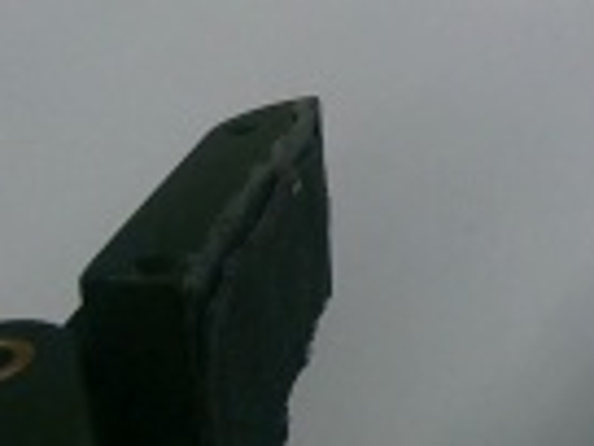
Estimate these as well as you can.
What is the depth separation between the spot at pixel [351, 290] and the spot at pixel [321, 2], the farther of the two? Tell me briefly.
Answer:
The gap is 1.4 inches.
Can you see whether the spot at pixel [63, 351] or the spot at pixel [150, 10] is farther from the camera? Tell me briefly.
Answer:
The spot at pixel [150, 10], it's more distant.
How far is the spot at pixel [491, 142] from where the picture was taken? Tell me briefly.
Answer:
It's 7.7 inches away.
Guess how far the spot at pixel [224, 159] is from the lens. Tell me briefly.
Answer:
Depth: 3.5 inches.
